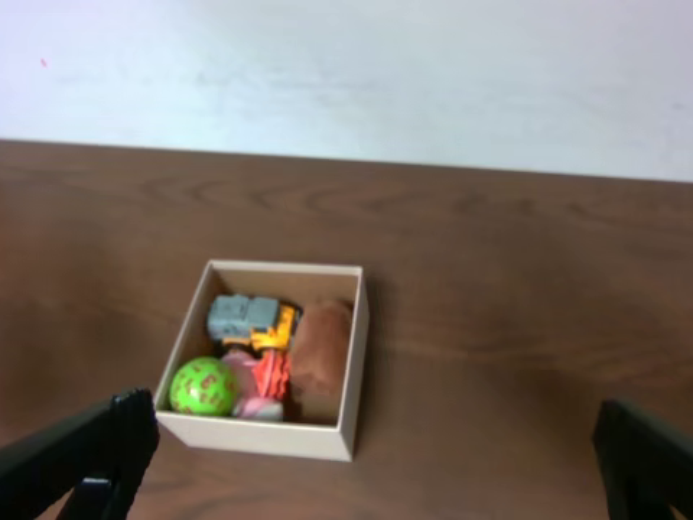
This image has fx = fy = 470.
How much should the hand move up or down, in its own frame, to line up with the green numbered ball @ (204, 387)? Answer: down 23.3cm
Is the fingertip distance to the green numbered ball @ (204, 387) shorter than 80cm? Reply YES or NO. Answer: YES
